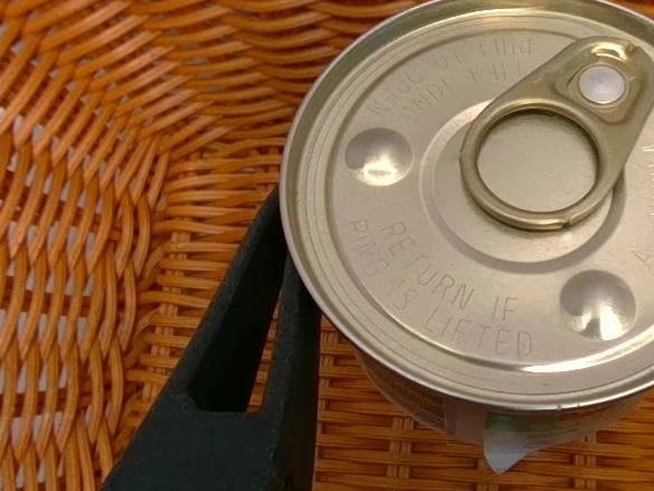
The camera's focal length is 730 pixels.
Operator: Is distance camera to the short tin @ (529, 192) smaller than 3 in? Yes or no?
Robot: No
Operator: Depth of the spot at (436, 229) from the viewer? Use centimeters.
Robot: 9.5 cm
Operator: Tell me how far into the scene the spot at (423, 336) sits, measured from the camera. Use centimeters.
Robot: 8.9 cm
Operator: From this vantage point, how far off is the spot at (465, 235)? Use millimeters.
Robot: 93 mm
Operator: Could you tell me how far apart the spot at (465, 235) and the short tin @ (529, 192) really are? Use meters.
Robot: 0.010 m
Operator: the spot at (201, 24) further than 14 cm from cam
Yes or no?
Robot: Yes
